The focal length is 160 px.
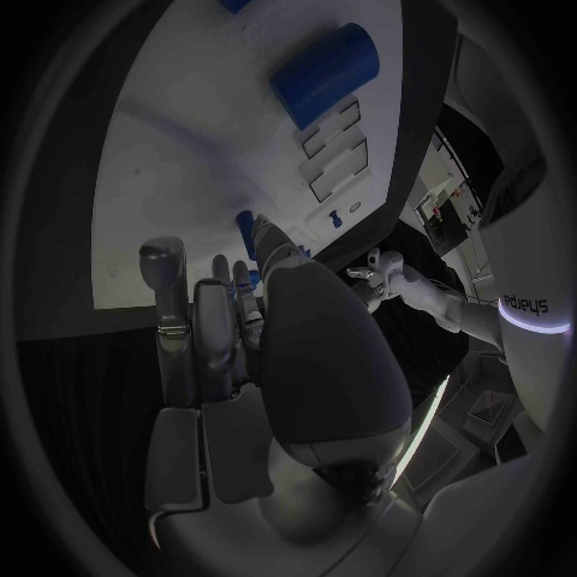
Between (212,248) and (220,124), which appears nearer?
(220,124)

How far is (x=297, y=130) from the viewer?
0.107 metres

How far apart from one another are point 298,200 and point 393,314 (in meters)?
1.269

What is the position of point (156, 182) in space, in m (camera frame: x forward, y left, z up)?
(0.084, 0.090, 0.060)

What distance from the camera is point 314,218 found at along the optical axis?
9.17 inches

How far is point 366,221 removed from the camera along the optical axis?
36.4cm

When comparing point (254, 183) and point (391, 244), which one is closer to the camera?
point (254, 183)

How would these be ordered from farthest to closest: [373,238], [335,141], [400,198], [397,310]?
1. [397,310]
2. [373,238]
3. [400,198]
4. [335,141]

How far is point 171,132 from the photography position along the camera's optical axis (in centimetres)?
6.6

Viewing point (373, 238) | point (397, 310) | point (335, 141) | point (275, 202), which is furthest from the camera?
point (397, 310)

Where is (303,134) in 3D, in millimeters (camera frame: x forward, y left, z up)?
(111, -16, 103)

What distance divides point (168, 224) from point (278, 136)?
0.110 meters

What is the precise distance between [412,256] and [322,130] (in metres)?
1.480

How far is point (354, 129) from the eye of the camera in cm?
11.0

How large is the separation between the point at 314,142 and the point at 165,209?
0.131 m

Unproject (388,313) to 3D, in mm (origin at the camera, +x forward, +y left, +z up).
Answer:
(1106, -819, -160)

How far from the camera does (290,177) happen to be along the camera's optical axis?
149 mm

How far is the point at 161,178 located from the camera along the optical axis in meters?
0.084

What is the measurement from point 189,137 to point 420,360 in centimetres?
161.7

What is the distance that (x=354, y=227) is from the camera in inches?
14.24

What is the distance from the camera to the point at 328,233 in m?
0.313

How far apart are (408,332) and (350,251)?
1002 millimetres

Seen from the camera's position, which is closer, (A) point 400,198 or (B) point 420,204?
(A) point 400,198
